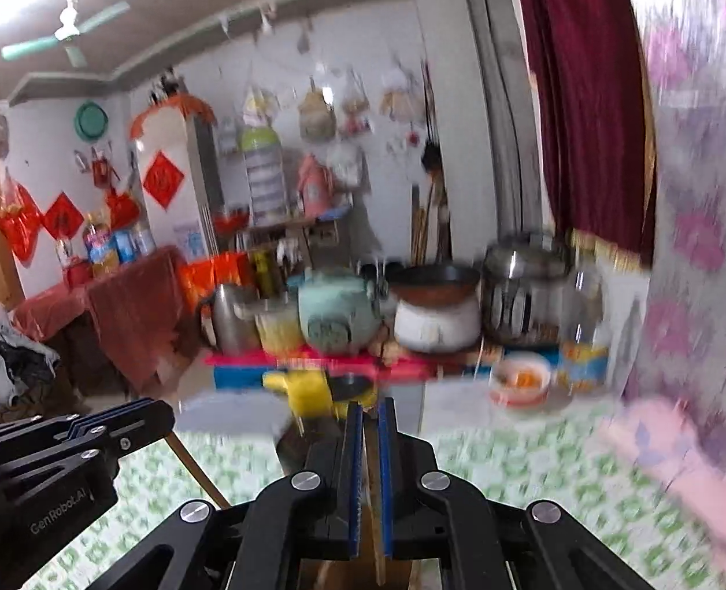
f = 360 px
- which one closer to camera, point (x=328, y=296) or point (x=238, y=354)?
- point (x=328, y=296)
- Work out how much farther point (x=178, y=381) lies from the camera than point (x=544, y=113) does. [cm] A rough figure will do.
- 109 cm
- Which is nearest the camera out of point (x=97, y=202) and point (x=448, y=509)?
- point (x=448, y=509)
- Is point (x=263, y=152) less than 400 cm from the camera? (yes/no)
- yes
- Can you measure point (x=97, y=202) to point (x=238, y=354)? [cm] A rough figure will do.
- 234 cm
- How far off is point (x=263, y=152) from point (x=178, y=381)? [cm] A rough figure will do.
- 146 cm
